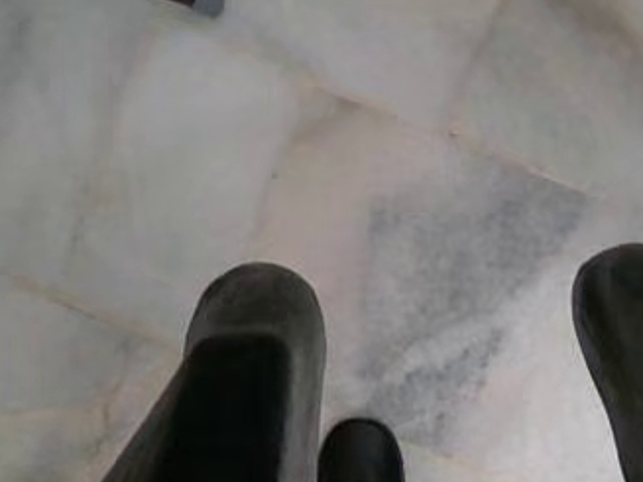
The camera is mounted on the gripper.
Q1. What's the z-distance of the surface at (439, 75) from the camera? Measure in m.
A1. 0.679m

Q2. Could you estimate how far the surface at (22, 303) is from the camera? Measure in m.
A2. 0.679m

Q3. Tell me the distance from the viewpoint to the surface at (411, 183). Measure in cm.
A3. 66.6cm

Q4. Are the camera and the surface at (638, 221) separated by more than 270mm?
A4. Yes

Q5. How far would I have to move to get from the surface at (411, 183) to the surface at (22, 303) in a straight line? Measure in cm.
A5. 34.1cm

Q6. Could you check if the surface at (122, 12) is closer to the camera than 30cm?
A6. No

